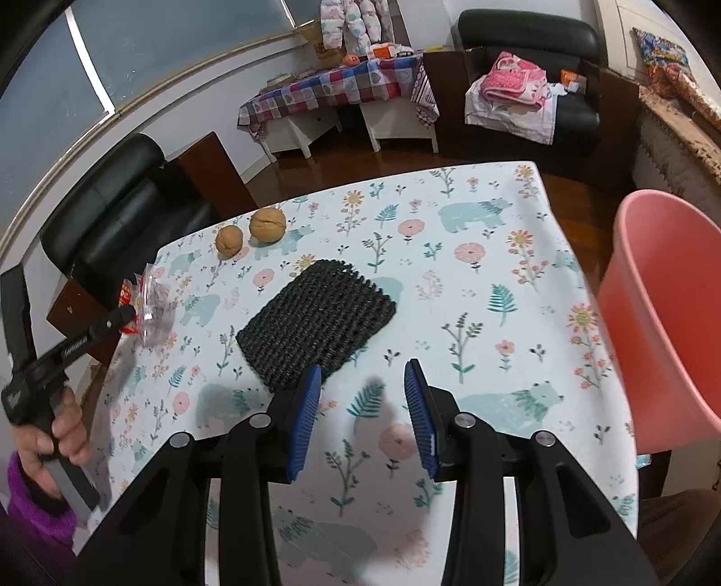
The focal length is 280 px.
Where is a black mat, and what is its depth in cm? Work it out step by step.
Pixel: (315, 315)
Opposite edges: (259, 377), (365, 278)
Span in pixels = √((365 − 259)² + (377 − 278)²) = 145 px
Actual span ≈ 9.7 cm
Depth = focal length × actual span / span in pixels = 280 × 9.7 / 145 = 18.7 cm
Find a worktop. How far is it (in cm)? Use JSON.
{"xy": [473, 280], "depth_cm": 18.3}
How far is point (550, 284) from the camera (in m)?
0.16
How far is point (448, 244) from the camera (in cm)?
20.8
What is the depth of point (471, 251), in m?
0.20
